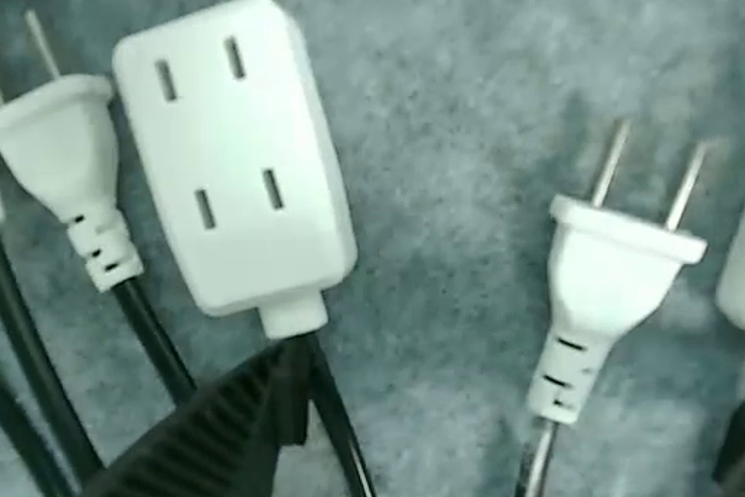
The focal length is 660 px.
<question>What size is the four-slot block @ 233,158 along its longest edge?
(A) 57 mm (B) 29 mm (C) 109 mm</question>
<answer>A</answer>
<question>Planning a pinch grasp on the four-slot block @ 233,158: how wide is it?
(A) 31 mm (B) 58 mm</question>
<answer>A</answer>
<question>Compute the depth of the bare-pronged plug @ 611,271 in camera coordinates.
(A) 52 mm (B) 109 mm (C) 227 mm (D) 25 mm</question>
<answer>B</answer>
